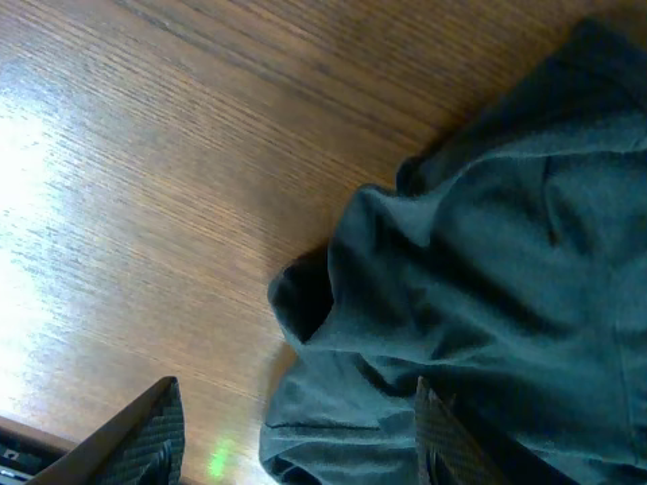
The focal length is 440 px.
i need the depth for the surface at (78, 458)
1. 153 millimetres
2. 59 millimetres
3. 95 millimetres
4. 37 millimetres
2. 59 millimetres
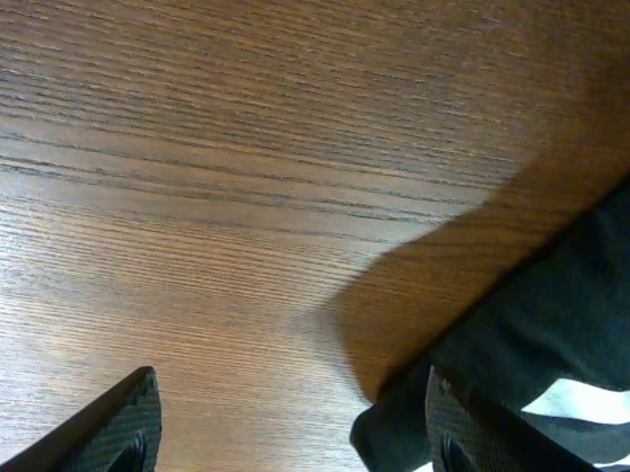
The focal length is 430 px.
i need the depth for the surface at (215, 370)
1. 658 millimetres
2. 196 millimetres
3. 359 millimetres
2. 196 millimetres
